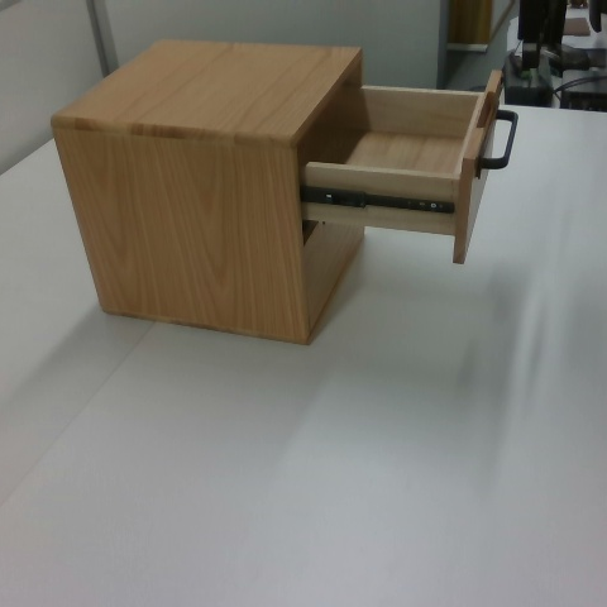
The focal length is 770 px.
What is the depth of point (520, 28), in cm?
97.8
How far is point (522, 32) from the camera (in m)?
0.98
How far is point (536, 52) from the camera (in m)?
1.01
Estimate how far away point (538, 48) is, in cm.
100.7
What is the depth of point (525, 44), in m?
1.00
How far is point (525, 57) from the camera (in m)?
1.01
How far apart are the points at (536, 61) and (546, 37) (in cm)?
9.3
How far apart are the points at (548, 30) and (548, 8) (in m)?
0.10
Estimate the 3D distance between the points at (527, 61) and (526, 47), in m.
0.02
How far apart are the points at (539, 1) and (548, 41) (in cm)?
14.3
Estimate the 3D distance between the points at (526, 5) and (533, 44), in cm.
5.5
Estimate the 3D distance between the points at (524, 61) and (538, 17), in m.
0.07
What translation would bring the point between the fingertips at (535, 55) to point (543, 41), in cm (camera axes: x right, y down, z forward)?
1.9, -2.8, 2.8
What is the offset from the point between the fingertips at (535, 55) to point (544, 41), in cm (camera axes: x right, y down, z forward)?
2.1, -2.8, 2.7
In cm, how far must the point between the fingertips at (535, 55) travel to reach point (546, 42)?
4.5
